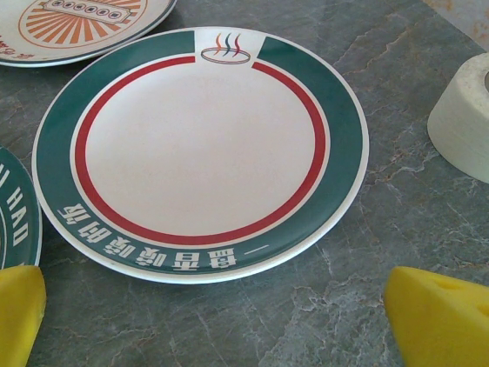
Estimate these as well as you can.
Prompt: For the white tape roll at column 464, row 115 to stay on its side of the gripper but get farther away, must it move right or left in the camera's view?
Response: right

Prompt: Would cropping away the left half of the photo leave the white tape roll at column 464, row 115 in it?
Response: yes

